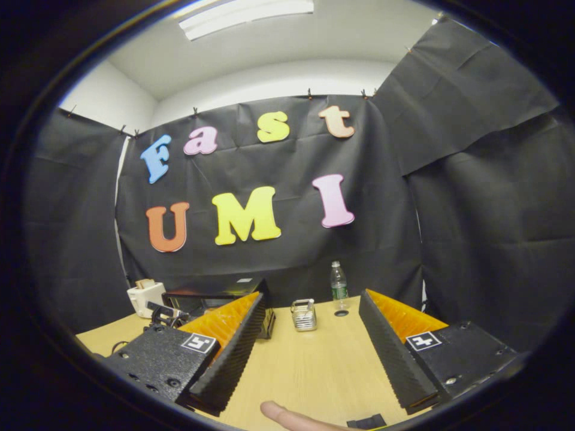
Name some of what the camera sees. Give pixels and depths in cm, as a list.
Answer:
- square marker [423, 341]: 5.5 cm

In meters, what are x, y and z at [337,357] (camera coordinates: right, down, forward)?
(0.115, 0.417, 0.353)

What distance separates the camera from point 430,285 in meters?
0.772

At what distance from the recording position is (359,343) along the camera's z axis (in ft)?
1.318

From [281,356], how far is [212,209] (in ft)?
2.896

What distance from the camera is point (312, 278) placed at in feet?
3.023

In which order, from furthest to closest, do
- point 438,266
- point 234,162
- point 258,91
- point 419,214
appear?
1. point 258,91
2. point 234,162
3. point 419,214
4. point 438,266

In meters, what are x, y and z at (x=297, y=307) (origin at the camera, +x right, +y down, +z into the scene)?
(0.029, 0.373, 0.612)

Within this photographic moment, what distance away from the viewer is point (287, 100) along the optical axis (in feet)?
3.897

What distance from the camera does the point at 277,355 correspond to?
403 mm

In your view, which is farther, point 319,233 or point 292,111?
point 292,111

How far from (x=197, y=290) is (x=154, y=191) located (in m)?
0.858

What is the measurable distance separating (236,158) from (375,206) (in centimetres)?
87.4

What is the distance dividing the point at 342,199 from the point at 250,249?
57.4cm

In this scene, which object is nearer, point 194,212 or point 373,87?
point 194,212

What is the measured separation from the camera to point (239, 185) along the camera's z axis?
3.476 ft

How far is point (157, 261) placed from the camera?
939 mm

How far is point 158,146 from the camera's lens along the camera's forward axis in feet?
3.559
